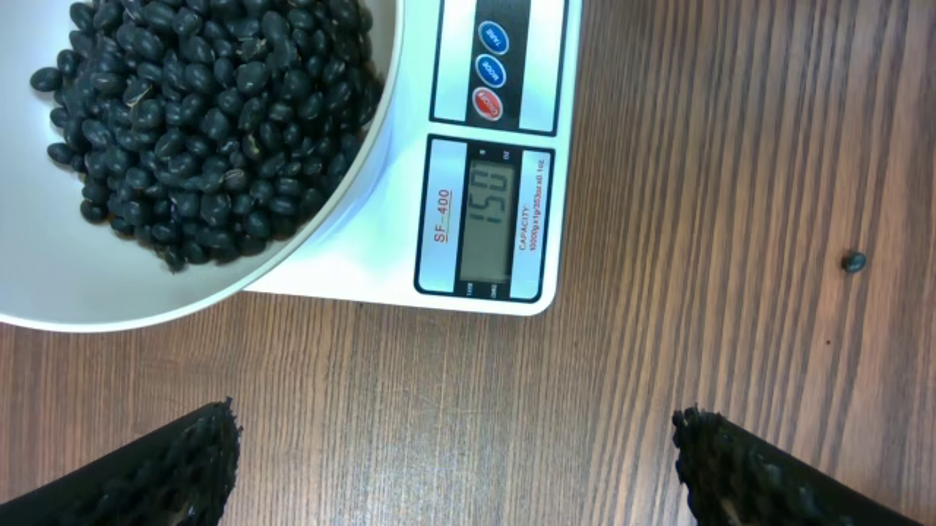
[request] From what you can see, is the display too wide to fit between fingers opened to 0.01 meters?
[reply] Yes
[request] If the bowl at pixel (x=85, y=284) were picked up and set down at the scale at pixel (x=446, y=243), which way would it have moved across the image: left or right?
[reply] right
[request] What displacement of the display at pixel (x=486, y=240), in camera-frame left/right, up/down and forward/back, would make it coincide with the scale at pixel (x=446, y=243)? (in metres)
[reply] left by 0.017, down by 0.001 and back by 0.001
